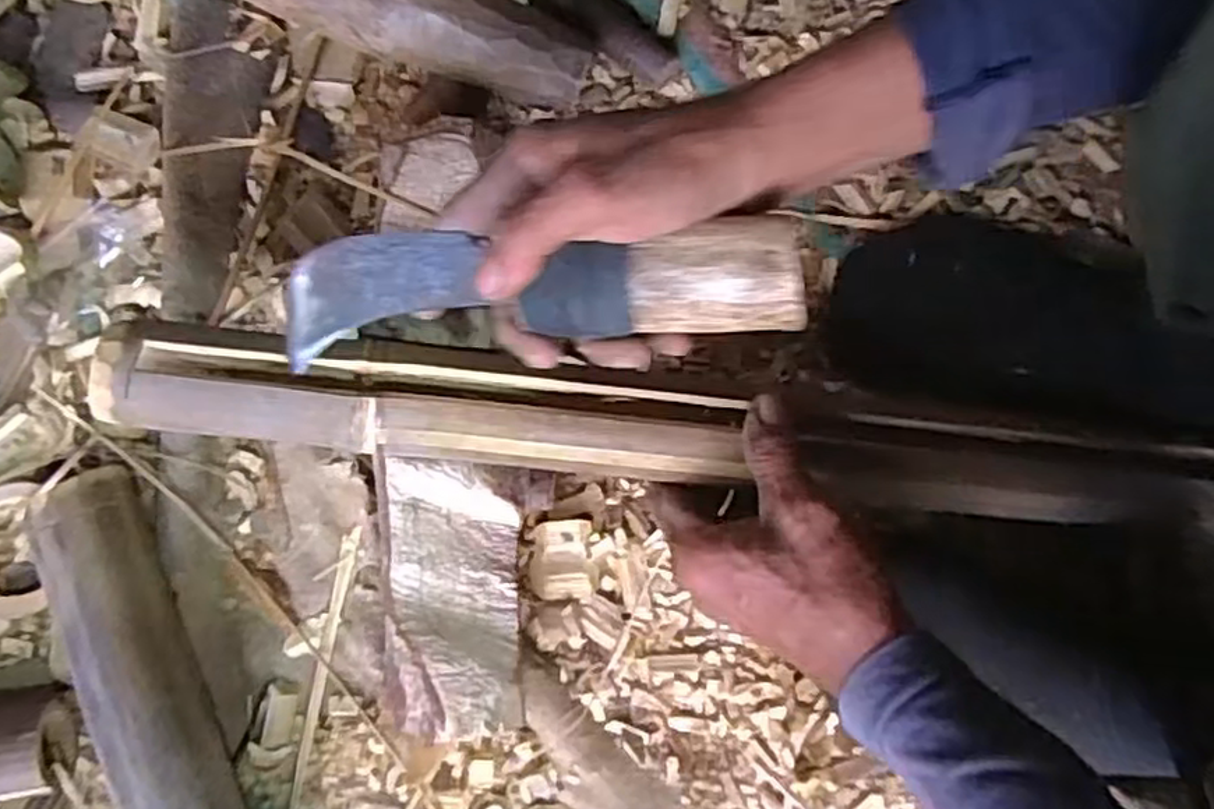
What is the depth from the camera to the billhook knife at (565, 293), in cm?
37.1
